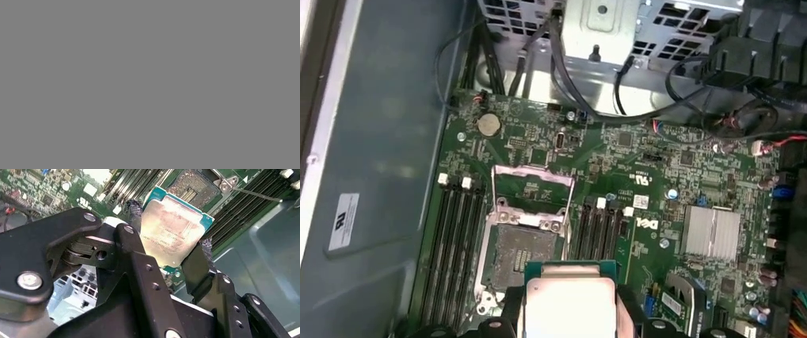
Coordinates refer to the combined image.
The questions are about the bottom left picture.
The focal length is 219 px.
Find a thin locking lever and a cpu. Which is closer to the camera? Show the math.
Thin locking lever: at (255, 194), depth ≈ 25.0 cm
Cpu: at (173, 228), depth ≈ 14.1 cm
Compare the depths: 14.1 < 25.0
Answer: cpu
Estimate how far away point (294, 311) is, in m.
0.176
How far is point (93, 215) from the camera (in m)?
0.107
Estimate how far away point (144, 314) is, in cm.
6.7
